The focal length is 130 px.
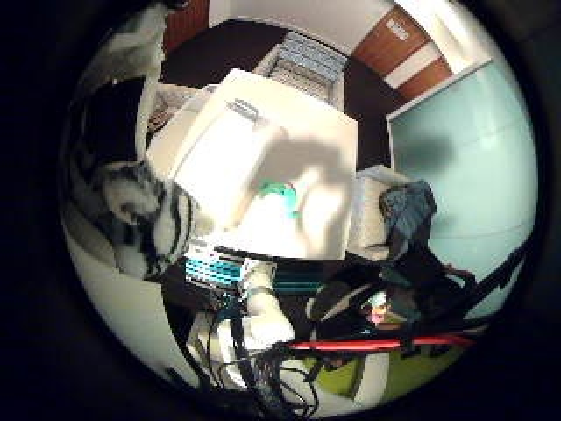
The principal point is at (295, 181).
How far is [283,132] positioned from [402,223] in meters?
1.337

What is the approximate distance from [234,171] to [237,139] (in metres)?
0.110

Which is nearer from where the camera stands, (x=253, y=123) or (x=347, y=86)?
(x=253, y=123)

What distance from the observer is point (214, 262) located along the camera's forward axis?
406mm

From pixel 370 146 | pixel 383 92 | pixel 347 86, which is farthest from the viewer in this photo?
pixel 383 92

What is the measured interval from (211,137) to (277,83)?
496 millimetres

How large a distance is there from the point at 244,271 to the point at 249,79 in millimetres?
894

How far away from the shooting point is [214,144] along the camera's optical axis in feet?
1.212

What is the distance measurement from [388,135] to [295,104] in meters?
2.562

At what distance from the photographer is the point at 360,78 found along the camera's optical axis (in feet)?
8.343

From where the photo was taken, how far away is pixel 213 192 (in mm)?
332

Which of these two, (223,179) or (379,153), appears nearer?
(223,179)

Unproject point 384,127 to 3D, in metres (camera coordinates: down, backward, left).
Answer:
(-1.088, -2.330, -1.827)

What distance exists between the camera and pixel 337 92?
1.076 metres

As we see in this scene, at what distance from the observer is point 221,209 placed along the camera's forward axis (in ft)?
1.055

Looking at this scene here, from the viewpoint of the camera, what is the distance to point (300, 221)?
1.705 feet

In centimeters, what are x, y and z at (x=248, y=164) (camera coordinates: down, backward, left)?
(-4.8, -40.3, 15.8)

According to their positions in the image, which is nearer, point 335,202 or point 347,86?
point 335,202

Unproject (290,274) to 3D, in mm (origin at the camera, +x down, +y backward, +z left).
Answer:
(417, -496, 33)

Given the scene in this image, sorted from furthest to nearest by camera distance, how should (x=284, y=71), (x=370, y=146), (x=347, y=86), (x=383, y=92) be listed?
1. (x=383, y=92)
2. (x=347, y=86)
3. (x=370, y=146)
4. (x=284, y=71)

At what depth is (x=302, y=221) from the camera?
0.522 meters

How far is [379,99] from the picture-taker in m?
2.598

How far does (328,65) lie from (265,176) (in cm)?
131.5
